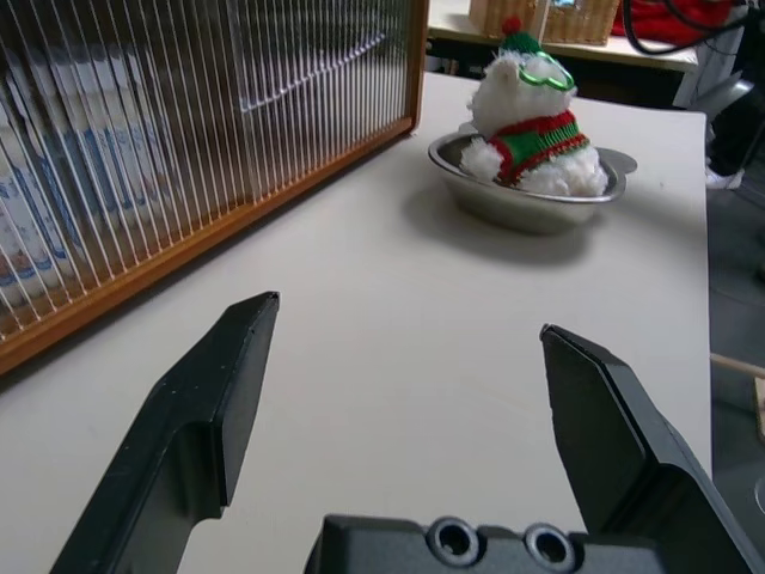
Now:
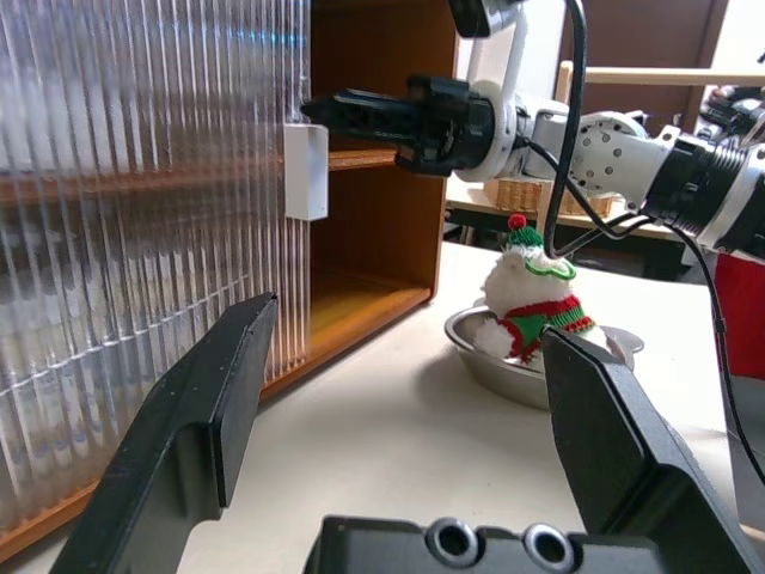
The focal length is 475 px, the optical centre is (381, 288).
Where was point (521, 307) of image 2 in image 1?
[512, 125]
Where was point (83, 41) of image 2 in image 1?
out of view
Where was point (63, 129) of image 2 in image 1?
out of view
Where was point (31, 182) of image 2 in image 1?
out of view
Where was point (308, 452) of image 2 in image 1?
[293, 279]
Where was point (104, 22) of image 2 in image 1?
out of view
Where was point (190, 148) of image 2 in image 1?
out of view
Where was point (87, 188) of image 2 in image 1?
out of view
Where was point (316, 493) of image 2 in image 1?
[303, 315]
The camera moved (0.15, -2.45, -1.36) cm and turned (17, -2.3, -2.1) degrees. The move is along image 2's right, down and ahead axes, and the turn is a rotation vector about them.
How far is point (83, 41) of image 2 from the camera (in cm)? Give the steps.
Same point in image 1: out of view, so can't triangulate
Depth by eye: about 19.2 cm
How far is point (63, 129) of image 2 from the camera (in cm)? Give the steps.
Same point in image 1: out of view, so can't triangulate
Depth by eye: about 19.2 cm
